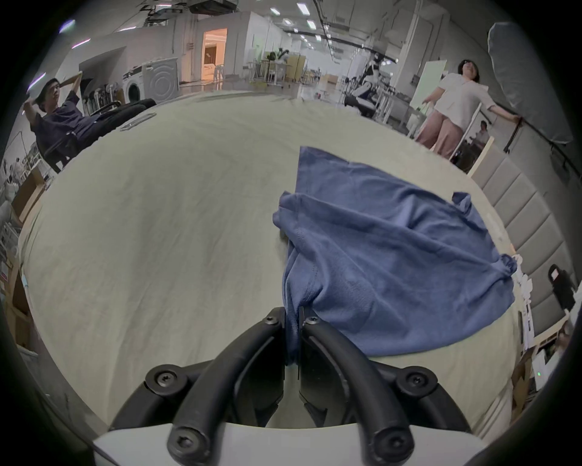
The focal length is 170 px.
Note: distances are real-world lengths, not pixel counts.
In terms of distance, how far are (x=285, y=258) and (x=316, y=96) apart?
4919mm

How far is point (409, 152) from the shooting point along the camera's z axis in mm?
509

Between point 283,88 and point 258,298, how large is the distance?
5315mm

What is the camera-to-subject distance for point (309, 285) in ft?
0.449

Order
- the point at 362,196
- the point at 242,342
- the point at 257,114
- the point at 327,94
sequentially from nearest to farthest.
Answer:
the point at 242,342 → the point at 362,196 → the point at 257,114 → the point at 327,94

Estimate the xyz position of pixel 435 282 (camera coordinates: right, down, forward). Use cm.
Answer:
(18.4, 6.3, 16.4)

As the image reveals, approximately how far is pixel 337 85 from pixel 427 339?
6.903 metres

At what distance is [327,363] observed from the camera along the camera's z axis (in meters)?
0.060

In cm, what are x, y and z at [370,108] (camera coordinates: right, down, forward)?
(166.0, -263.4, 276.0)

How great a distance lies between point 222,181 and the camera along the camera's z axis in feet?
0.718

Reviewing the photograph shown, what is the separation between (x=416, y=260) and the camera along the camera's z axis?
17.6 cm

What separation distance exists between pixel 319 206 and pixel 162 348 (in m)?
0.204

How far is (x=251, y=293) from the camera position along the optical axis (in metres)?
0.140

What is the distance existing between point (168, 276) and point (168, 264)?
0.49 inches

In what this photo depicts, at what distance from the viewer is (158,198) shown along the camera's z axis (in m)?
0.183

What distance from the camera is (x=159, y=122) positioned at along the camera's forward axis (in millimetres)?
357

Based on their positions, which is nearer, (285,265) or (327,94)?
(285,265)

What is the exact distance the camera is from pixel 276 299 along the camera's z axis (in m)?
0.141

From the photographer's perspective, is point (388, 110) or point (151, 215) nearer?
point (151, 215)

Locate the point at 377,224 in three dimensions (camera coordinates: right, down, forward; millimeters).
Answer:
(98, -10, 180)

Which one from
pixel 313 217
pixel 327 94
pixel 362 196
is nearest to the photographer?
pixel 313 217

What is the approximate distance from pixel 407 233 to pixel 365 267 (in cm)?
7.8
